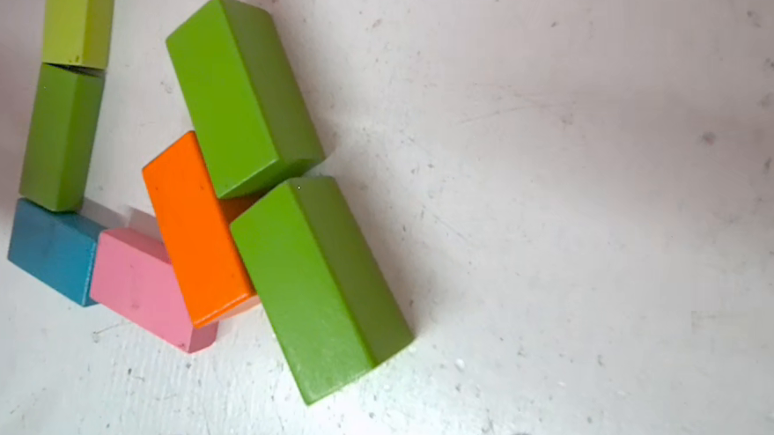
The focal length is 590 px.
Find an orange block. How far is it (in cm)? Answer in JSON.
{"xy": [196, 217], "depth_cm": 20.9}
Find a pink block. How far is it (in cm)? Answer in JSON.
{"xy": [137, 286], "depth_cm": 24.3}
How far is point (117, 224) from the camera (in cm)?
27.2
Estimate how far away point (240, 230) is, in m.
0.198
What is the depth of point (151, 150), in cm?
26.2
